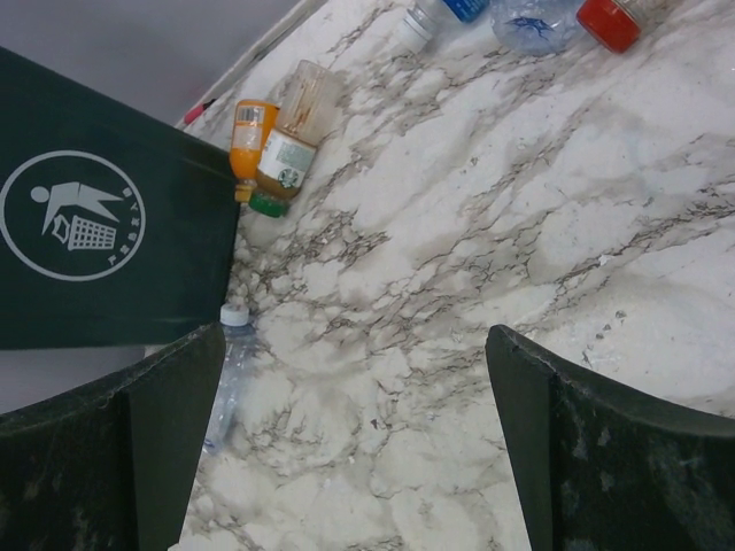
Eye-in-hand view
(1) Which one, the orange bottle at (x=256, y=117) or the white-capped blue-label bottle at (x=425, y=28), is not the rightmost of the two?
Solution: The orange bottle.
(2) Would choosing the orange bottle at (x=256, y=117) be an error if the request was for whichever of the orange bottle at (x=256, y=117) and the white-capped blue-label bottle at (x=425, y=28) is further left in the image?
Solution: No.
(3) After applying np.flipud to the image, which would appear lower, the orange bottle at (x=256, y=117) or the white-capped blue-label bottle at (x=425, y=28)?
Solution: The white-capped blue-label bottle.
